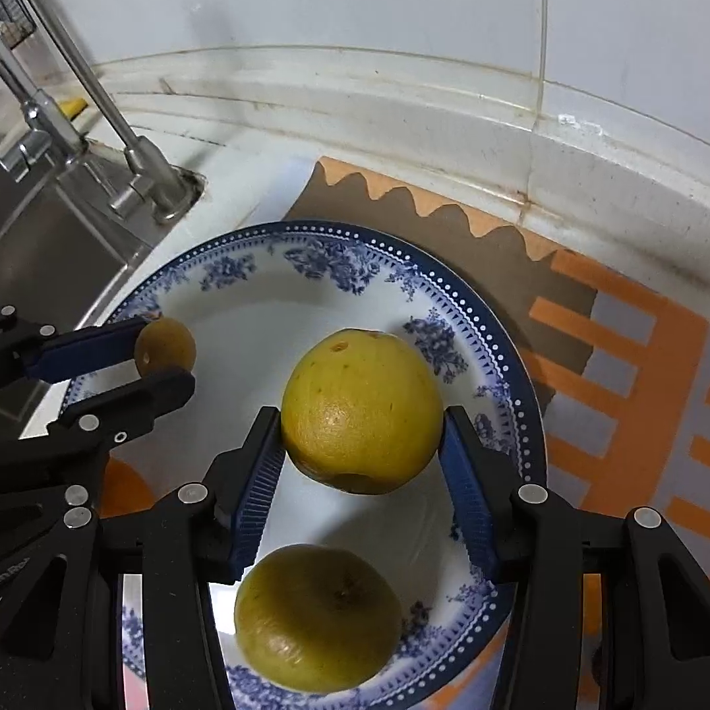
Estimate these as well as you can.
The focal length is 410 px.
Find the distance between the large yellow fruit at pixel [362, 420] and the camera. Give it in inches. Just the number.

3.9

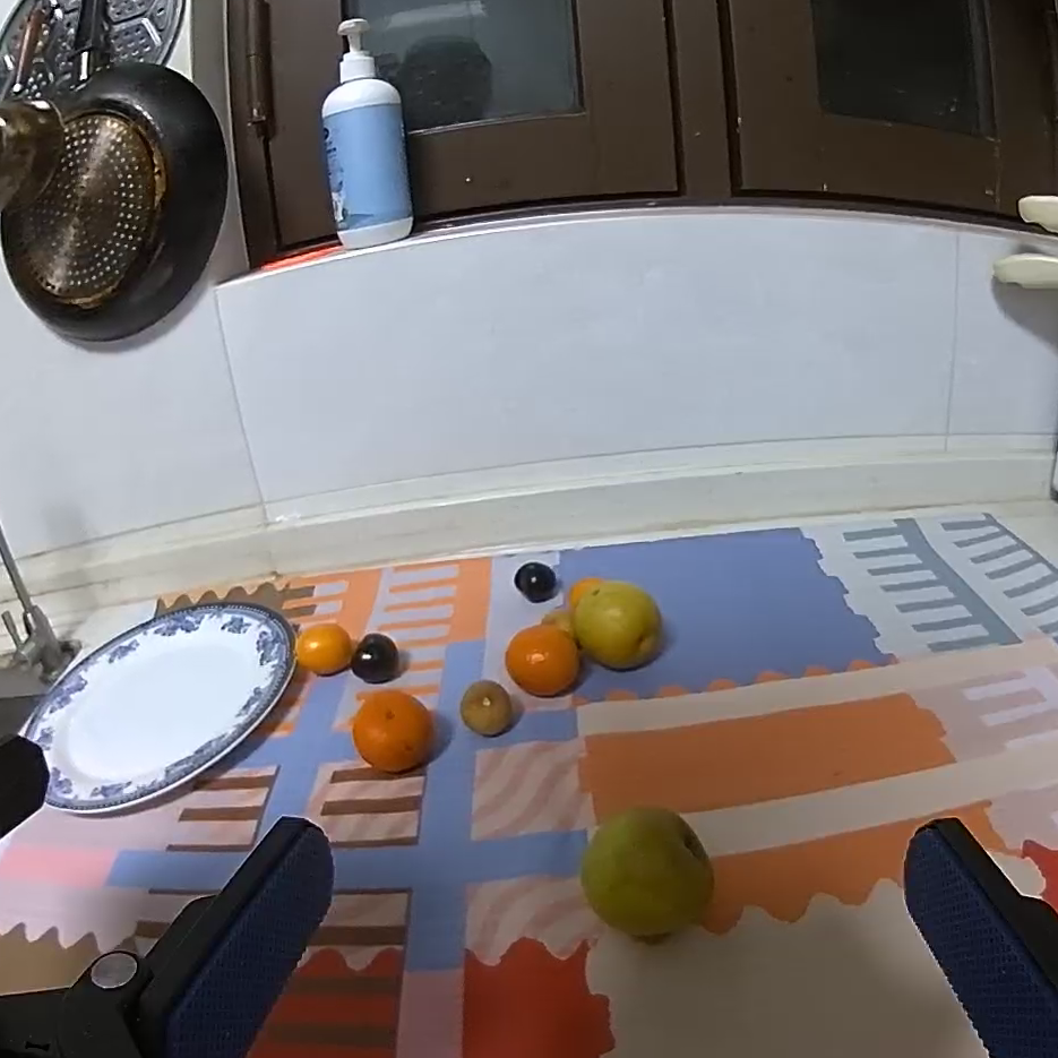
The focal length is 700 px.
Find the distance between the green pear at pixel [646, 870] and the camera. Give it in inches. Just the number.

9.1

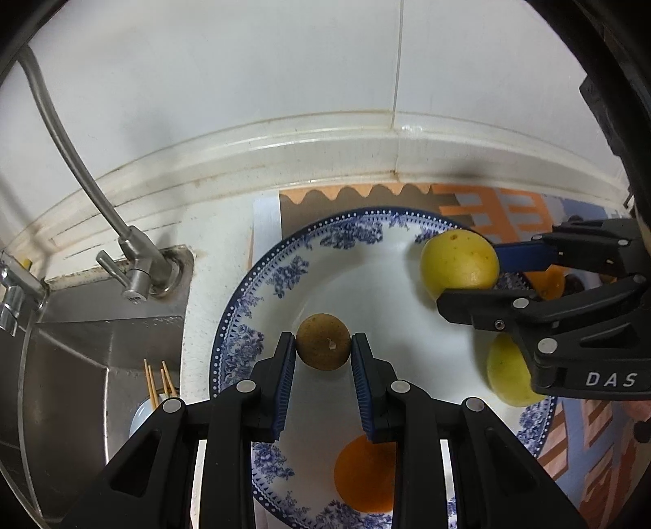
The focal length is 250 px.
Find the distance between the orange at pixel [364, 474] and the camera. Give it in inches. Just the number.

2.9

